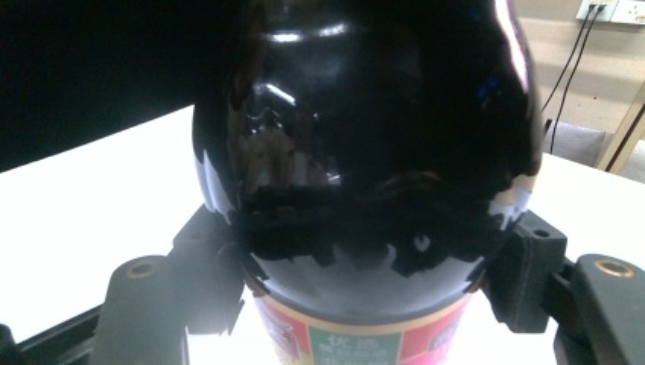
### Say whether point column 524, row 134 is located less than 0.03 m from the camera that shot this.
no

### I want to know how far point column 46, row 181 is from point column 116, row 190. In m, please.
Just about 0.08 m.

### How much further away from here is point column 119, row 143 than point column 46, row 181 in m?
Estimated 0.06 m.

### How far back from the lens is point column 417, row 262 in m?
Around 0.06 m.

